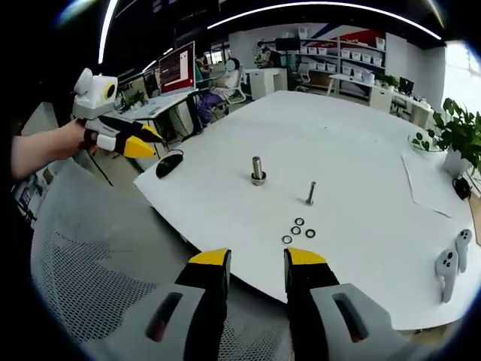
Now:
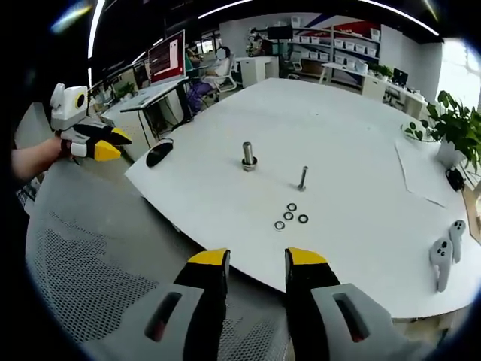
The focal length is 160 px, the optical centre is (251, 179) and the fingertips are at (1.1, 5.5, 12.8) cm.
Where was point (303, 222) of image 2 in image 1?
[310, 236]
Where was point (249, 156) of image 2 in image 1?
[259, 171]
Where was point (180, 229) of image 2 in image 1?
[188, 239]
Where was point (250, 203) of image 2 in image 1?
[258, 217]
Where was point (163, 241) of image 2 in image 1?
[170, 251]
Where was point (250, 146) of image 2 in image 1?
[259, 160]
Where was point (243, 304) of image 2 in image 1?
[245, 314]
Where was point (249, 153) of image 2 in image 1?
[259, 168]
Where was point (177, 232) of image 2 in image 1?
[185, 242]
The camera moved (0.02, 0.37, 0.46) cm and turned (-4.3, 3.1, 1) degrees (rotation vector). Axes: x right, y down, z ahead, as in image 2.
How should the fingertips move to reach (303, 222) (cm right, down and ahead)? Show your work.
In image 1: (310, 236)
Lens distortion: small
Corrected for the turn = (310, 236) rotated by (4.3, -3.1, -1) degrees = (300, 221)
Parallax in x = 300 − 303 = -3 px, too small to triangulate
Estimated depth ≈ 26.8 cm
Right of the camera ≈ 9.4 cm
Down from the camera ≈ 7.6 cm
Offset = (right, down, depth) − fingertips = (9.4, 7.6, 26.8) − (1.1, 5.5, 12.8) = (8.3, 2.1, 14.0) cm
If I closed now, would that point be between the fingertips? no
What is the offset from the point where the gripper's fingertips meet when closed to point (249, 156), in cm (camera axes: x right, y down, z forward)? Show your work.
In image 1: (259, 171)
Lens distortion: small
Corrected for the turn = (259, 171) rotated by (4.3, -3.1, -1) degrees = (250, 159)
Parallax in y = 159 − 156 = 3 px, too small to triangulate
Estimated depth ≈ 34.9 cm
Right of the camera = (x − centre x) × depth ÷ focal length = (249 − 251) × 34.9 ÷ 160 = -0.4 cm
Down from the camera = (y − centre y) × depth ÷ focal length = (156 − 179) × 34.9 ÷ 160 = -5.0 cm
Offset = (right, down, depth) − fingertips = (-0.4, -5.0, 34.9) − (1.1, 5.5, 12.8) = (-1.5, -10.5, 22.1) cm
If I closed now, would that point be between the fingertips? no
